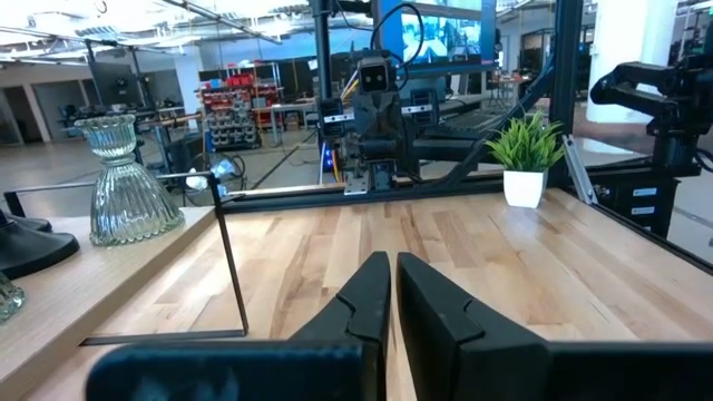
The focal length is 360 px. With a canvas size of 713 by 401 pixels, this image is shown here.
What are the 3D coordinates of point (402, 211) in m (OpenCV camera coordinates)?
(0.063, 0.011, 0.526)

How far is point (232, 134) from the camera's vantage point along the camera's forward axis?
346.8 centimetres

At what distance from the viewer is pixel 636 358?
0.035 m

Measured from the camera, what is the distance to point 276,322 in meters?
0.338

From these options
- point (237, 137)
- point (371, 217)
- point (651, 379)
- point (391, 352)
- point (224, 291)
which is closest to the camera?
point (651, 379)

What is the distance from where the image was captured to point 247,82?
11.173 feet

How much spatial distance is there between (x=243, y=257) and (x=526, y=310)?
322mm

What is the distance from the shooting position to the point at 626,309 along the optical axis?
299 millimetres

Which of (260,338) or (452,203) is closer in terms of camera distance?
(260,338)

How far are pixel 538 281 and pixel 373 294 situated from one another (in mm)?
320

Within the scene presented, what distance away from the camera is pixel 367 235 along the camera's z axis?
46.8 cm

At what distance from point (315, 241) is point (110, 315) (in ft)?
0.767

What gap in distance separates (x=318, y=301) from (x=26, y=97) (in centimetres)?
422.5

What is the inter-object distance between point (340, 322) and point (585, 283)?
1.135 feet

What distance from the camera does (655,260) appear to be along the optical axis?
35.2cm

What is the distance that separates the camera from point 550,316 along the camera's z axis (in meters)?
0.301

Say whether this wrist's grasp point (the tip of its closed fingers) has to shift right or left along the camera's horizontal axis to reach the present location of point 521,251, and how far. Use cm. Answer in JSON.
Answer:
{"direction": "right", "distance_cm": 16.4}

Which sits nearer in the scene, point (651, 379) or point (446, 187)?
point (651, 379)

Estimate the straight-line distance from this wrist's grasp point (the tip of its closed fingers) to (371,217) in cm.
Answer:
40.8

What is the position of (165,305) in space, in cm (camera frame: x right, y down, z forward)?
(-20.4, 10.7, 37.6)

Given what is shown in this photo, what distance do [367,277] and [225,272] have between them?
379 mm

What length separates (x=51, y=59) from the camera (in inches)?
125.22

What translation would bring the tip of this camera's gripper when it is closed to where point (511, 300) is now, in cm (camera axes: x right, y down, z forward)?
(12.8, 6.8, 21.6)

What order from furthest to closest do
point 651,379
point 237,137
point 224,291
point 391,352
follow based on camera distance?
point 237,137
point 224,291
point 391,352
point 651,379

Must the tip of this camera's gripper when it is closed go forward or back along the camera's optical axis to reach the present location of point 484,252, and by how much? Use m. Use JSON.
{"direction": "forward", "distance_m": 0.285}

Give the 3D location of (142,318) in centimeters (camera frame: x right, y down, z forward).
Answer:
(-21.9, 11.5, 36.0)

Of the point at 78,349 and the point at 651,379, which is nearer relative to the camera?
the point at 651,379
